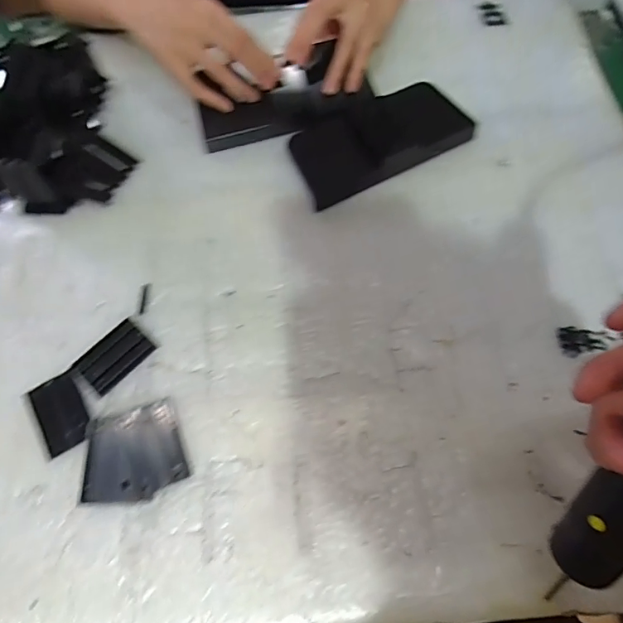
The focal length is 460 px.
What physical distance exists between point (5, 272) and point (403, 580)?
386mm

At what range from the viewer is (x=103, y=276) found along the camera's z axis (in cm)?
37.9

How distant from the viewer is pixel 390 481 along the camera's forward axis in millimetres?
310

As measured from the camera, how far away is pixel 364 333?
35.2 cm

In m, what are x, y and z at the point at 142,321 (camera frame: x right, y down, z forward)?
(-0.130, 0.007, 0.359)

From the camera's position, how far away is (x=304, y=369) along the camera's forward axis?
0.342 meters

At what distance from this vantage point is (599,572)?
226 millimetres

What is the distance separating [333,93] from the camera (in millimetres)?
422

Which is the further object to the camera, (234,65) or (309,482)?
(234,65)

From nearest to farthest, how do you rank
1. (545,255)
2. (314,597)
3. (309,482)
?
(314,597) < (309,482) < (545,255)

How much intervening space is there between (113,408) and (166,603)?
0.131 meters

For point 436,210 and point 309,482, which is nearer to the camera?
point 309,482

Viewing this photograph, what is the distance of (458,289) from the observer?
0.367m

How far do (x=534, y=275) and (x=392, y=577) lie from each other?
0.247m

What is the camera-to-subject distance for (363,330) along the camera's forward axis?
35.3 cm

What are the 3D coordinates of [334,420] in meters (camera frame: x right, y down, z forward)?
(0.016, 0.077, 0.327)

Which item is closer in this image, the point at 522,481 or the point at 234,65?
the point at 522,481

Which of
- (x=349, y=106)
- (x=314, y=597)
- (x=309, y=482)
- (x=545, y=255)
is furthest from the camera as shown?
(x=349, y=106)

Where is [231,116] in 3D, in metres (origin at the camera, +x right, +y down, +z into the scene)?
(-0.072, -0.175, 0.416)

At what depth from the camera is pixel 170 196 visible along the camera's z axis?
41.1 centimetres

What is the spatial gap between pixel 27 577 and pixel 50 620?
29 mm

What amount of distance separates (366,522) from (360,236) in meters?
0.216

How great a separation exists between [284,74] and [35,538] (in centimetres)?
40.6
